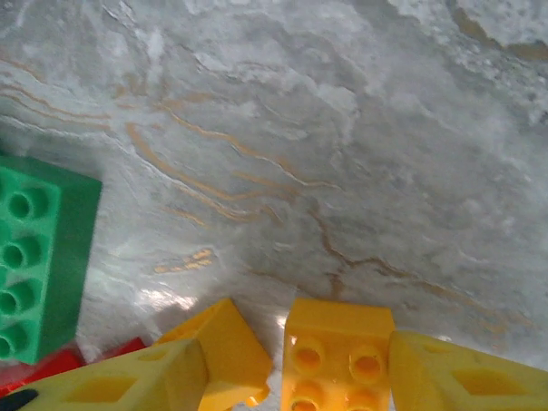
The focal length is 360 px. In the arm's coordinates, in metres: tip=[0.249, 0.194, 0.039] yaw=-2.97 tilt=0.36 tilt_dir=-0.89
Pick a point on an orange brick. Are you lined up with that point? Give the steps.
Orange brick: pixel (337, 376)
Where the gripper would land: (299, 339)
Offset right in the picture ≈ 0.010 m
Offset up in the picture ≈ -0.010 m
Picture right, in the arm's axes = (cos(yaw), sin(yaw)) = (cos(-2.97), sin(-2.97)) = (-0.985, -0.171)
Picture up, in the arm's axes = (-sin(yaw), cos(yaw)) = (0.171, -0.985)
Move = offset right · picture right + offset up · picture up = 0.010 · (-0.985, -0.171) + (-0.010) · (0.171, -0.985) = (-0.012, 0.008) m
New position = tip + move = (0.249, 0.194) + (-0.012, 0.008) = (0.237, 0.202) m
Length of the move = √((-0.012)² + 0.008²) = 0.014 m
Lined up (within 0.02 m)? 0.014 < 0.02, so yes
